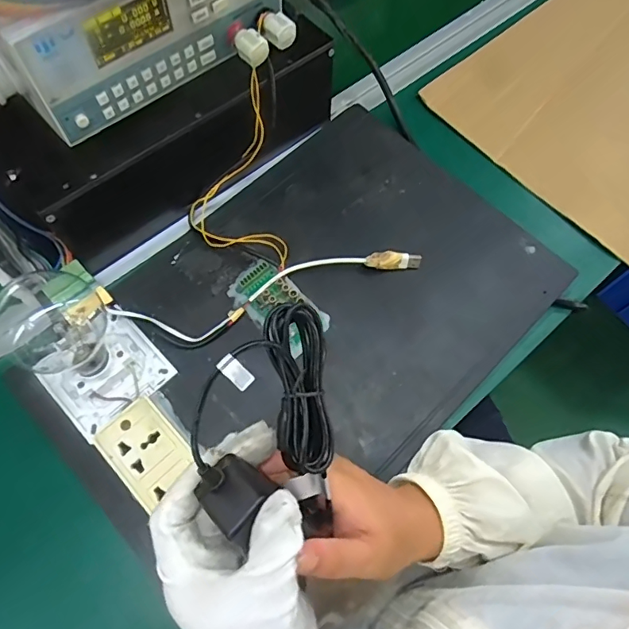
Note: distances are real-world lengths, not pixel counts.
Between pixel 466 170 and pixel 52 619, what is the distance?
1.822 ft

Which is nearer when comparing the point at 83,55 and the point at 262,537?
the point at 262,537

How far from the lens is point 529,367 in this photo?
1.292 meters

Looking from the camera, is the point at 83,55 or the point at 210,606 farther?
the point at 83,55

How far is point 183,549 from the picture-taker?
9.51 inches

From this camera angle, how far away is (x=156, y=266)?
45.8 cm

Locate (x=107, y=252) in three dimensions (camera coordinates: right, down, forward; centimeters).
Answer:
(-21.3, -6.3, 50.0)

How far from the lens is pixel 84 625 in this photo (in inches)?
15.47

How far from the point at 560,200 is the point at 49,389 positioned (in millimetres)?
996

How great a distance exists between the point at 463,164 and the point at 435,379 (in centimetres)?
24.9

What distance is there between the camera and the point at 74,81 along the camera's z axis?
33.5 cm

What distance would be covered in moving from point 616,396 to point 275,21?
1263 mm

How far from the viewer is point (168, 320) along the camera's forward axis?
1.420 feet

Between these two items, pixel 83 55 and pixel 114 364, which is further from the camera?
pixel 114 364

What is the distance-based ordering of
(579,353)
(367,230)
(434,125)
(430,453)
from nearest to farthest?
(430,453) → (367,230) → (434,125) → (579,353)

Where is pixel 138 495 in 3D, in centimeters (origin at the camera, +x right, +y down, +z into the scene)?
(-12.9, 13.3, 35.5)

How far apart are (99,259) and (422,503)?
0.386 metres

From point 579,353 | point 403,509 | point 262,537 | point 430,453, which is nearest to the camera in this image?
point 262,537

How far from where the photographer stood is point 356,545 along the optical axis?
0.273 metres

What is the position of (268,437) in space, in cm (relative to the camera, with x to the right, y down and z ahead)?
(-2.5, 6.7, 26.3)

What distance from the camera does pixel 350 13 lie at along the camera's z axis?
117.3cm

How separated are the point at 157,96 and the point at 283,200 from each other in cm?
15.4

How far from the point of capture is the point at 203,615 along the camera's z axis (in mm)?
240
